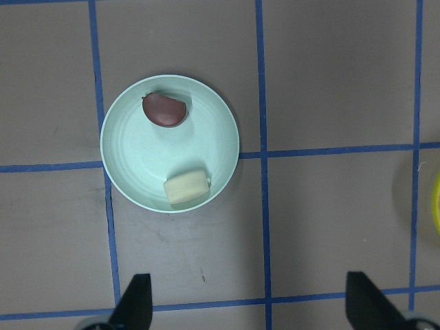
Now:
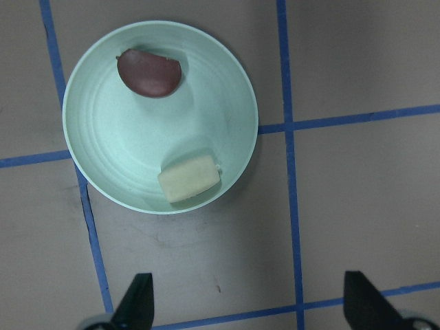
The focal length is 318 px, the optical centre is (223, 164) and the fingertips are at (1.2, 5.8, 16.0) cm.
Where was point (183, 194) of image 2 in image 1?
[180, 198]
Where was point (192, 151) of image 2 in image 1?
[190, 167]
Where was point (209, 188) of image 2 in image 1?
[200, 195]
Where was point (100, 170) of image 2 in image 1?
[122, 176]
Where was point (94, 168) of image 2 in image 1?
[118, 175]
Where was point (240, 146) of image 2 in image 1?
[226, 166]
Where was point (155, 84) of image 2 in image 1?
[167, 117]
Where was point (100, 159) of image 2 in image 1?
[123, 169]
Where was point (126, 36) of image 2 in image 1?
[150, 84]
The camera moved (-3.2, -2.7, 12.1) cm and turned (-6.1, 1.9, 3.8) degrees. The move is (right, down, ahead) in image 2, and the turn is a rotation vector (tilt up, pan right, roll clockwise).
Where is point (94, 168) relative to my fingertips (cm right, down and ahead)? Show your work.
In image 1: (118, 175)
Lens distortion: small
Without the rotation = (118, 175) rotated by (6.1, -1.9, -3.8) degrees = (106, 148)
Shift in y = 148 - 168 = -20 px
Pixels from centre = 148 - 164 = -16 px
Depth = (focal length * move down - pixels from centre * move ahead) / shift = (318 * (-2.7) - (-16) * 12.1) / (-20) = (-858.6 - (-193.6)) / (-20) = -665 / (-20) = 33.2 cm
Right of the camera = (x - centre x) * depth / focal length = (94 - 223) * 33.2 / 318 = -13.5 cm
Down from the camera = (y - centre y) * depth / focal length = (168 - 164) * 33.2 / 318 = 0.4 cm
From the fingertips = (right, down, depth) - fingertips = (-13.5, 0.4, 33.2) - (1.2, 5.8, 16.0) = (-14.7, -5.4, 17.2) cm
If I closed now, would that point be between the fingertips? no
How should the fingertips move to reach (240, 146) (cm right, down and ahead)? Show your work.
In image 1: (226, 166)
Lens distortion: small
Without the rotation = (226, 166) rotated by (6.1, -1.9, -3.8) degrees = (214, 132)
Shift in x = 214 - 240 = -26 px
Pixels from centre = 214 - 223 = -9 px
Depth = (focal length * move right - pixels from centre * move ahead) / shift = (318 * (-3.2) - (-9) * 12.1) / (-26) = (-1017.6 - (-108.9)) / (-26) = -908.7 / (-26) = 35.0 cm
Right of the camera = (x - centre x) * depth / focal length = (240 - 223) * 35.0 / 318 = 1.9 cm
Down from the camera = (y - centre y) * depth / focal length = (146 - 164) * 35.0 / 318 = -2.0 cm
From the fingertips = (right, down, depth) - fingertips = (1.9, -2.0, 35.0) - (1.2, 5.8, 16.0) = (0.7, -7.8, 19.0) cm
If I closed now, would that point be between the fingertips? no
